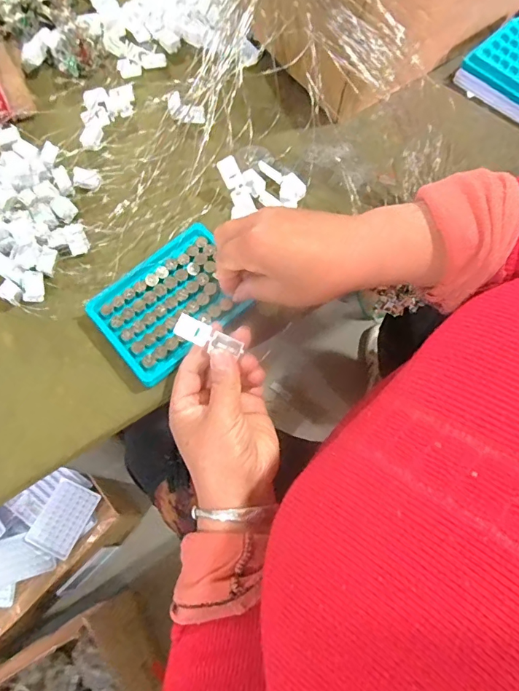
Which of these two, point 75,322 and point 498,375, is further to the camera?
point 75,322

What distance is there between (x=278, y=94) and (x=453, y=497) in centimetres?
46.2

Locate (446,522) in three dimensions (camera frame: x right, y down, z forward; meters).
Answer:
(0.077, 0.073, 0.190)

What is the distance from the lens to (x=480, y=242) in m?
0.306

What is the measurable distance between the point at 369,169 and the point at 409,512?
0.372 m

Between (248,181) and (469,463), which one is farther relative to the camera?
(248,181)

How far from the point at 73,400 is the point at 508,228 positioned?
366 mm

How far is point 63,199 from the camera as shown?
450 mm

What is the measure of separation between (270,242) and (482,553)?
0.743 feet

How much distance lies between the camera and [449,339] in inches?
10.35

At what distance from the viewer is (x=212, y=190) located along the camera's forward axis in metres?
0.467

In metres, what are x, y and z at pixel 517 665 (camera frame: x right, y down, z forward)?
(0.083, 0.104, 0.149)

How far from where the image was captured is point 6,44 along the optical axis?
0.518 meters

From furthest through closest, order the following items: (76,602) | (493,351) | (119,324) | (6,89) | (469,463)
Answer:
(76,602) → (6,89) → (119,324) → (493,351) → (469,463)

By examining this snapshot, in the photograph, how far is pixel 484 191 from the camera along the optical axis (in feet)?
1.014

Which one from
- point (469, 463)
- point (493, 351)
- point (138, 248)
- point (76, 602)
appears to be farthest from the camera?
point (76, 602)

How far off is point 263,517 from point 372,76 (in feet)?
1.189

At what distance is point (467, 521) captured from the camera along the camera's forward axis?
186mm

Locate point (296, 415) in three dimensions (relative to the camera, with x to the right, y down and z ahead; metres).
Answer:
(0.089, 0.171, 1.111)

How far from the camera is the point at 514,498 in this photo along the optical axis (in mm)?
181

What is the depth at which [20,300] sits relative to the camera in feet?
1.352

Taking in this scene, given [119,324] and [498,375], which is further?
[119,324]

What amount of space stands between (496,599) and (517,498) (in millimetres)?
39
